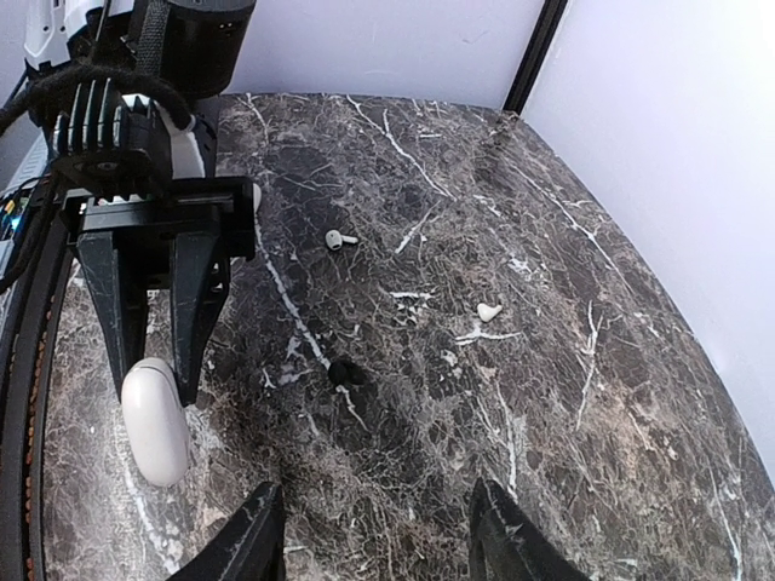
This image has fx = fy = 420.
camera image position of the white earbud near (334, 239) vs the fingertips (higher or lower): higher
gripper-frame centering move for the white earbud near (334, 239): 4 cm left, then 4 cm down
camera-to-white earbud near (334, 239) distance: 39 cm
